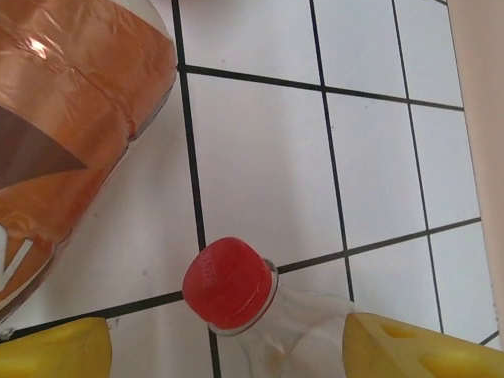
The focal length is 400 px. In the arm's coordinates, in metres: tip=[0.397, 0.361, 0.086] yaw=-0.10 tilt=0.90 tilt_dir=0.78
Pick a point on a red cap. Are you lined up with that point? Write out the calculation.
Red cap: pixel (227, 286)
Where the gripper would land if it went straight down: (108, 311)
Gap right in the picture ≈ 0.025 m
Gap up in the picture ≈ 0.010 m
Picture right, in the arm's axes = (cos(yaw), sin(yaw)) = (cos(-0.10), sin(-0.10)) = (0.995, -0.100)
Picture up, in the arm's axes = (-sin(yaw), cos(yaw)) = (0.100, 0.995)
Move = gap right × picture right + gap up × picture up = 0.025 × (0.995, -0.100) + 0.010 × (0.100, 0.995) = (0.026, 0.007) m
Target = tip + move = (0.397, 0.361) + (0.026, 0.007) = (0.423, 0.368) m
Length of the move = √(0.026² + 0.007²) = 0.027 m
Lined up (within 0.02 m)? 0.027 ≥ 0.02, so no
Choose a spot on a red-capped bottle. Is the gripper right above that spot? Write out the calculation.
Red-capped bottle: pixel (289, 330)
Where the gripper would land if it went straight down: (108, 311)
Gap right in the picture ≈ 0.094 m
Gap up in the picture ≈ -0.017 m
Picture right, in the arm's axes = (cos(yaw), sin(yaw)) = (cos(-0.10), sin(-0.10)) = (0.995, -0.100)
Picture up, in the arm's axes = (-sin(yaw), cos(yaw)) = (0.100, 0.995)
Move = gap right × picture right + gap up × picture up = 0.094 × (0.995, -0.100) + (-0.017) × (0.100, 0.995) = (0.092, -0.026) m
Target = tip + move = (0.397, 0.361) + (0.092, -0.026) = (0.489, 0.335) m
Length of the move = √(0.092² + (-0.026)²) = 0.096 m
Lined up (within 0.02 m)? 0.096 ≥ 0.02, so no
